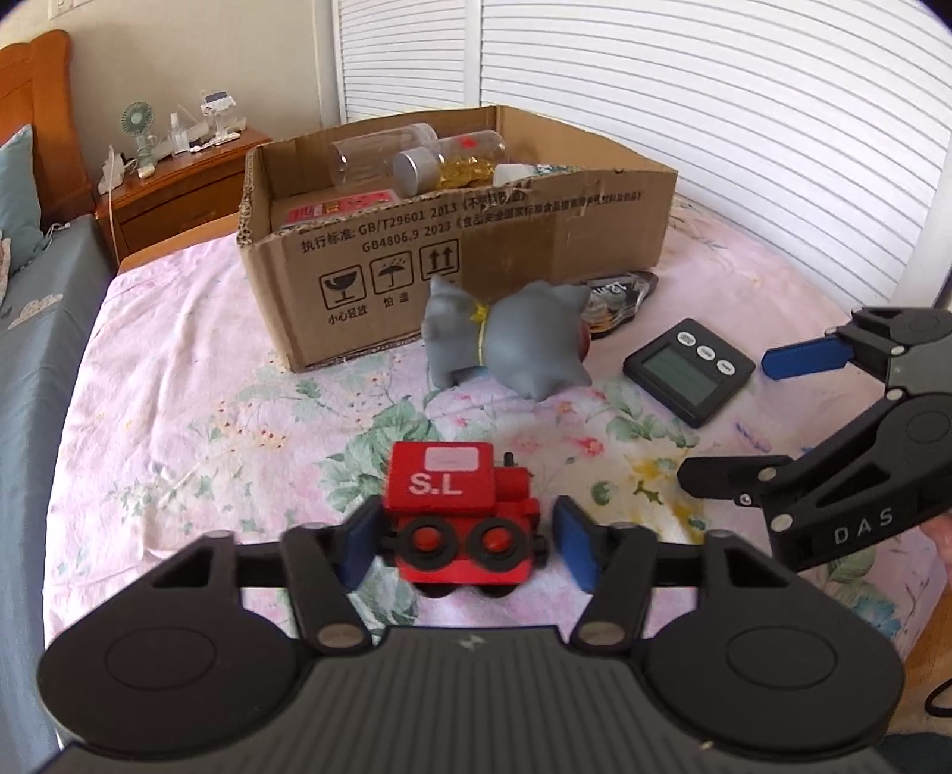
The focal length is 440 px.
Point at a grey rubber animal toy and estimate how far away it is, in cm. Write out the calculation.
Position in the image: (530, 340)
Edge pixels: (422, 336), (588, 343)
Size in the image = √((588 - 422)² + (343 - 336)²) = 166 px
Physical size ≈ 7.2 cm
Depth = focal length × physical size / size in the image = 440 × 7.2 / 166 = 19.1 cm
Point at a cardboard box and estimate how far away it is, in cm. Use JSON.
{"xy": [338, 289], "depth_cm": 19.0}
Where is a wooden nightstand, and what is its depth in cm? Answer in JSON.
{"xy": [193, 189], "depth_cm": 80.7}
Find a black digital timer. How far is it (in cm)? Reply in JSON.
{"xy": [689, 367], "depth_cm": 20.9}
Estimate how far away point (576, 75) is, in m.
0.515
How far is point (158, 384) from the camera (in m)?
0.212
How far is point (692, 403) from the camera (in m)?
0.192
